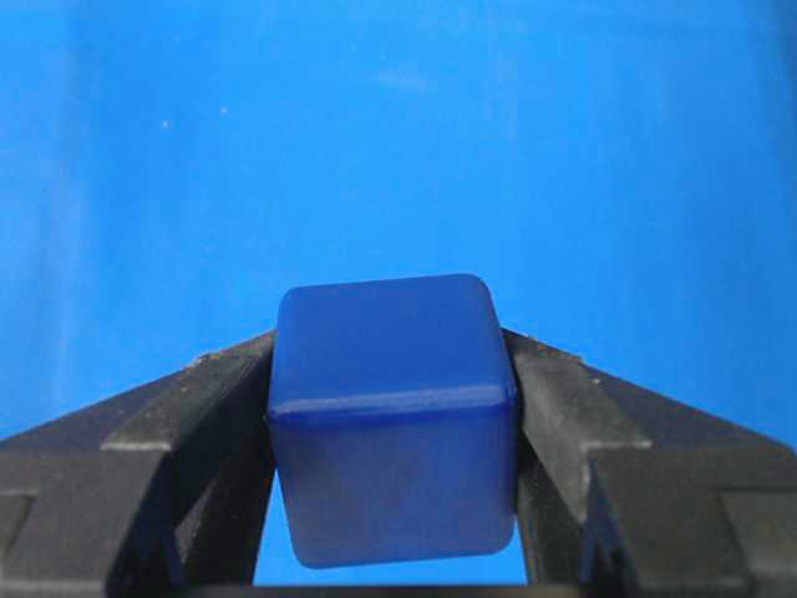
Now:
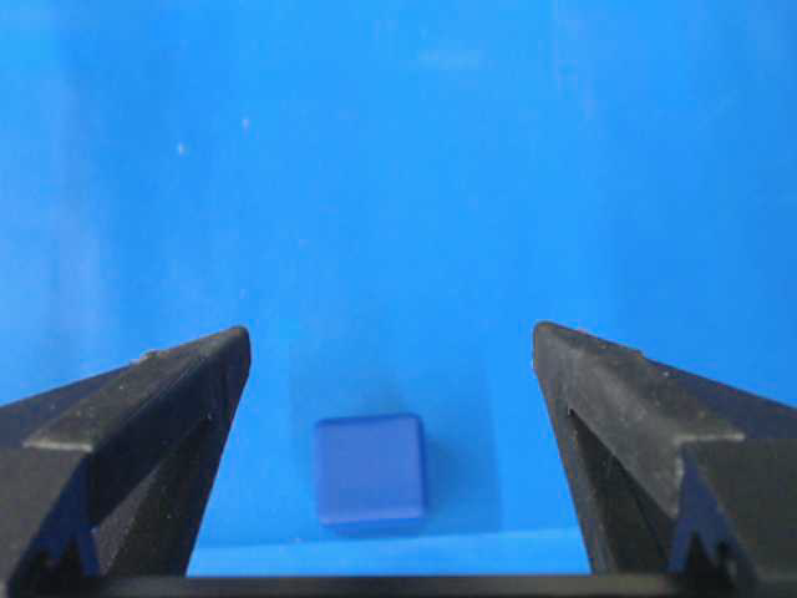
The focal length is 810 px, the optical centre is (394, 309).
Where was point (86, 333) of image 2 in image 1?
[48, 236]
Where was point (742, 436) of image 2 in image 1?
on the gripper
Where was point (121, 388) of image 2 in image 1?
on the gripper
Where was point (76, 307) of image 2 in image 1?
[40, 213]
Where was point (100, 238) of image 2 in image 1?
[66, 155]
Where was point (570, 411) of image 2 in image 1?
on the gripper
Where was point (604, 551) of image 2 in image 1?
on the gripper
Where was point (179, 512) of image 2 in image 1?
on the gripper
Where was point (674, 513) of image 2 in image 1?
on the gripper
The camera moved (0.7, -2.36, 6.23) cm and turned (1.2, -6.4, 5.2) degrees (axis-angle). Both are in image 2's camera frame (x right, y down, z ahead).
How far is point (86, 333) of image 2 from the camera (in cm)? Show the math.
In image 1: (48, 236)
Lens distortion: small
Corrected for the turn = (48, 236) rotated by (-1.2, 6.4, -5.2) degrees = (147, 282)
Shift in x = 147 - 86 = 61 px
Pixels from centre = 147 - 394 = -247 px
Depth = (focal length * move right - pixels from centre * move ahead) / shift = (810 * 0.7 - (-247) * 6.23) / 61 = (567 - (-1538.81)) / 61 = 2105.81 / 61 = 34.5 cm
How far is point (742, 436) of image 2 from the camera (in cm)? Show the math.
In image 1: it moves with the camera, so can't triangulate
Estimated depth: about 9.1 cm
